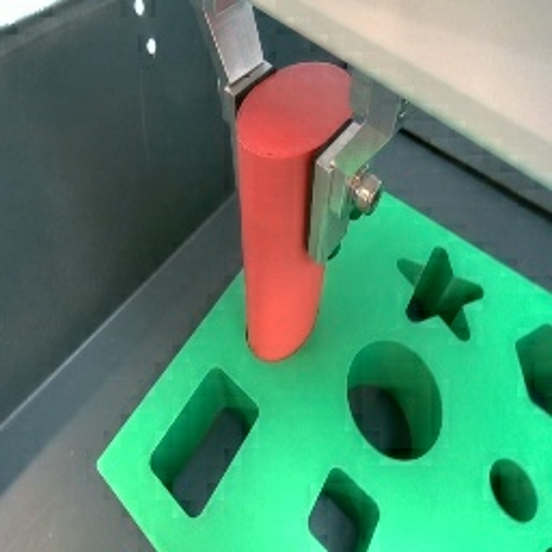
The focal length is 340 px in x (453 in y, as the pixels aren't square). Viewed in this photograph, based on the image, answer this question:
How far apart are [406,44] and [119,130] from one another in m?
0.210

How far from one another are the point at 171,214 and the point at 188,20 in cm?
11.2

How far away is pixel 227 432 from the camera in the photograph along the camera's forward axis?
22.6 centimetres

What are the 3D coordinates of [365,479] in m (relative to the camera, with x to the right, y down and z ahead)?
(0.048, 0.078, 0.170)

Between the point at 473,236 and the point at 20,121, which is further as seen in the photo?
the point at 473,236

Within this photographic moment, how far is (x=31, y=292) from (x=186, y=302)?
0.105 metres

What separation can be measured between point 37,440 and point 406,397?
250 millimetres

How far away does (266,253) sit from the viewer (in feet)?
0.445

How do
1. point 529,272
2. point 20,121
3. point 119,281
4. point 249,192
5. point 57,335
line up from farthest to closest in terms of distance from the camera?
point 529,272 → point 119,281 → point 57,335 → point 20,121 → point 249,192

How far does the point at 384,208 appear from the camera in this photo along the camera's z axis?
0.257m

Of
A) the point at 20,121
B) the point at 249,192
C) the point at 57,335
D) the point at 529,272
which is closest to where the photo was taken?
the point at 249,192

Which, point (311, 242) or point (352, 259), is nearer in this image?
point (311, 242)

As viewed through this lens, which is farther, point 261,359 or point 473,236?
point 473,236

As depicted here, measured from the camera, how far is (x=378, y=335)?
0.207 meters

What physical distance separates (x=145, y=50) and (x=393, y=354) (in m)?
0.224

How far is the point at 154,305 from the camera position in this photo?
27.5 centimetres

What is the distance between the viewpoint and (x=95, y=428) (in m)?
0.229

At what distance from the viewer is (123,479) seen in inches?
6.64

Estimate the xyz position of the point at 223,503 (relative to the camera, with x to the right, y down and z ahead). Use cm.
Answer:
(-2.3, 8.4, 16.5)

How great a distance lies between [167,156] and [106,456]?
0.168 metres

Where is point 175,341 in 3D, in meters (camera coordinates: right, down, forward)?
(-0.073, 0.038, 0.260)

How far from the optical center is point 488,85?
0.209 ft

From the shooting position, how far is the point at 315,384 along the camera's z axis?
0.193 m
